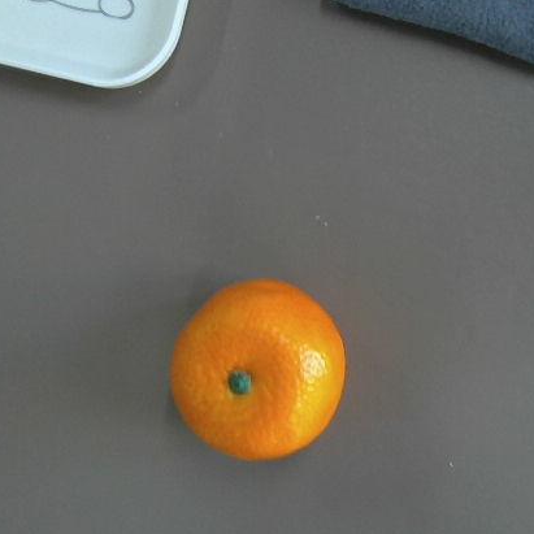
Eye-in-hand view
- foreground pick, the plate vs the orange: The orange.
- the orange_width: 2.8 inches.
